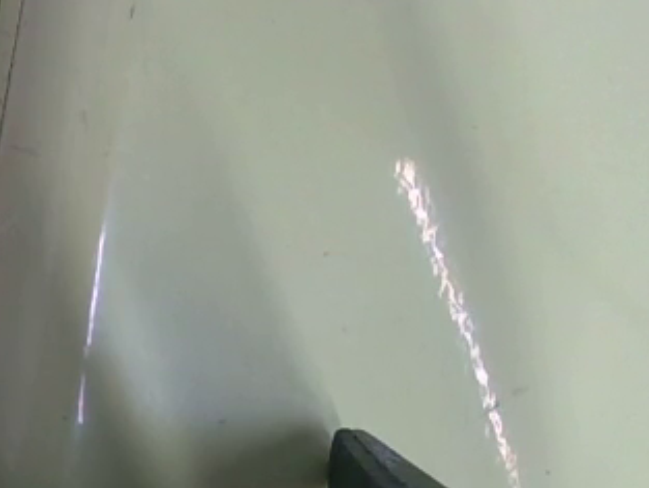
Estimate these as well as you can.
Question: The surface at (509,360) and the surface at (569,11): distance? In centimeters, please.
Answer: 6.5 cm.

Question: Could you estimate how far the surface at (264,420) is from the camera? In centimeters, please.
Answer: 14.3 cm.

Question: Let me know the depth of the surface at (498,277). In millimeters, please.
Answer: 171 mm.

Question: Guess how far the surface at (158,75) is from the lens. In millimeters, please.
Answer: 138 mm.

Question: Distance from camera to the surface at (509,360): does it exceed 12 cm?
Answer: Yes.

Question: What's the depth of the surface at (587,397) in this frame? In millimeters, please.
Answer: 182 mm.

